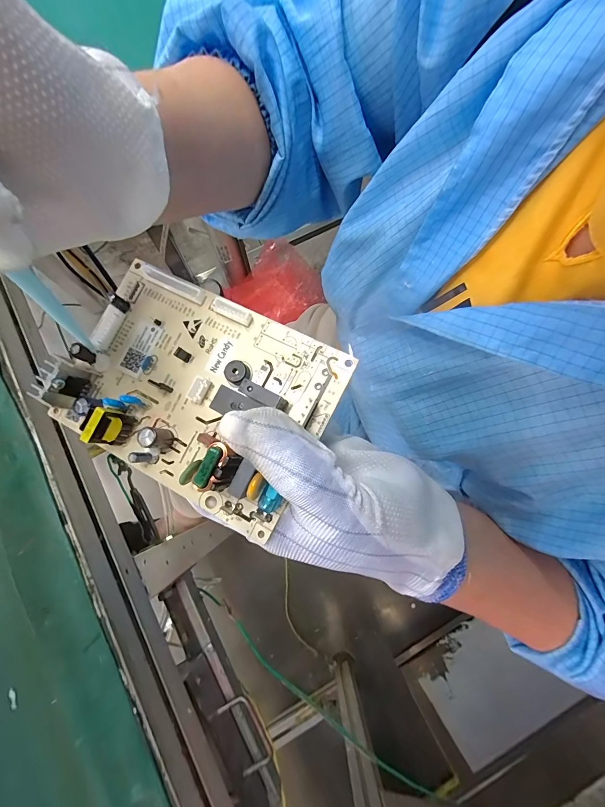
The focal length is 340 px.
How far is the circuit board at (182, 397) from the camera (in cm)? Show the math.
Opposite edges: (38, 390), (281, 515)
Actual span ≈ 13.6 cm
Span in pixels = √((281 − 38)² + (515 − 390)²) = 273 px
Depth = focal length × actual span ÷ span in pixels = 340 × 13.6 ÷ 273 = 16.9 cm
